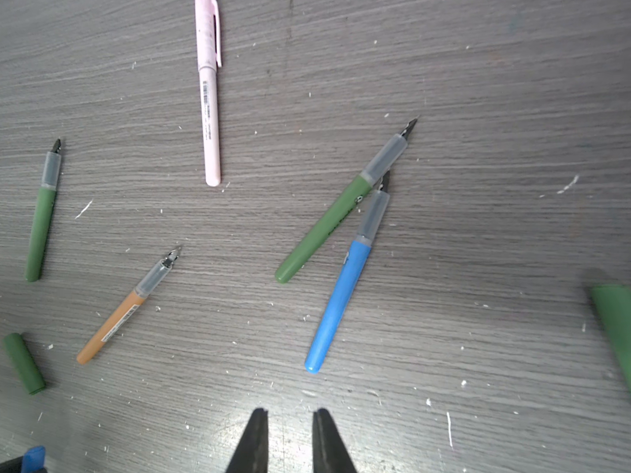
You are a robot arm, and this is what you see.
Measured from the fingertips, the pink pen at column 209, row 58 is 23 cm away.
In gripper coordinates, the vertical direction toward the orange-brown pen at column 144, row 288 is down.
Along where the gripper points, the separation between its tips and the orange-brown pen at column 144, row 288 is 13 cm.
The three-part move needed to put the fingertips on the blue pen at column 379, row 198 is 5 cm to the right, 4 cm up and 11 cm forward.
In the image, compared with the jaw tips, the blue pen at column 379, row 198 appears higher.
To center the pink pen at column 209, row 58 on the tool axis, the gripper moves 7 cm to the left and 11 cm up.
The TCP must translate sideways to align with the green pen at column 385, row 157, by 5 cm to the right.
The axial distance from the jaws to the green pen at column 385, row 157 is 12 cm.
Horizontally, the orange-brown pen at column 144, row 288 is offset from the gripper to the left.
